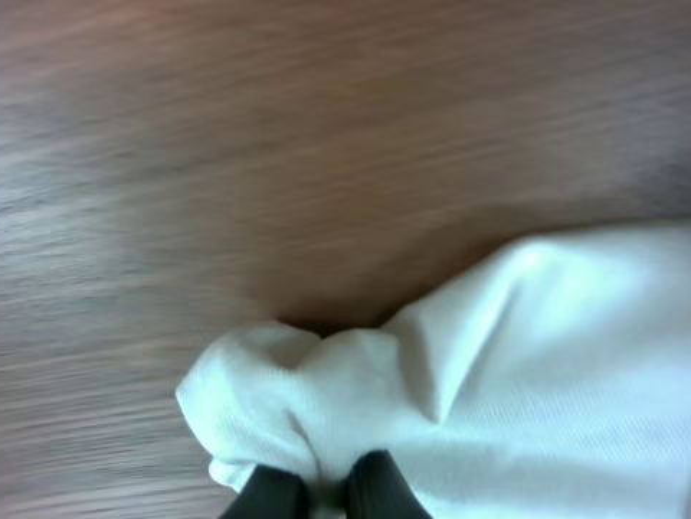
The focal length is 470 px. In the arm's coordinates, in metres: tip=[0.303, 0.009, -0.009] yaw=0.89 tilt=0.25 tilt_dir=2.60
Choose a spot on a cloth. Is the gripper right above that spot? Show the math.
Cloth: at (565, 391)
Where the gripper would land: (321, 429)
Gap right in the picture ≈ 0.049 m
Gap up in the picture ≈ 0.010 m
Picture right, in the arm's axes = (cos(yaw), sin(yaw)) = (cos(0.89), sin(0.89)) = (0.629, 0.777)
Picture up, in the arm's axes = (-sin(yaw), cos(yaw)) = (-0.777, 0.629)
Move = gap right × picture right + gap up × picture up = 0.049 × (0.629, 0.777) + 0.010 × (-0.777, 0.629) = (0.023, 0.044) m
Target = tip + move = (0.303, 0.009) + (0.023, 0.044) = (0.326, 0.053) m
Length of the move = √(0.023² + 0.044²) = 0.050 m
Lined up (within 0.02 m)? 0.050 ≥ 0.02, so no
